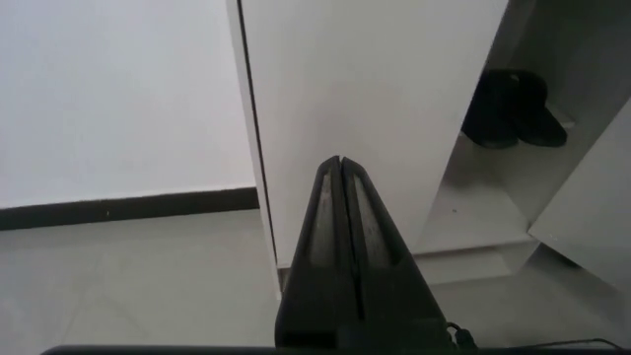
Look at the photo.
- distance to the spot at pixel column 192, row 328 minus distance to the spot at pixel column 456, row 129: 21.6 cm
- closer one (the spot at pixel column 113, row 17, the spot at pixel column 401, row 98): The spot at pixel column 401, row 98
- the spot at pixel column 28, row 149 distance from viewpoint: 60.9 cm
- farther object (the spot at pixel column 51, row 65 | the spot at pixel column 64, row 165): The spot at pixel column 64, row 165
- Distance (the spot at pixel column 51, row 65, the spot at pixel column 401, row 98): 55.6 cm
- distance between the spot at pixel column 456, row 129 and the spot at pixel column 113, row 17: 51.4 cm
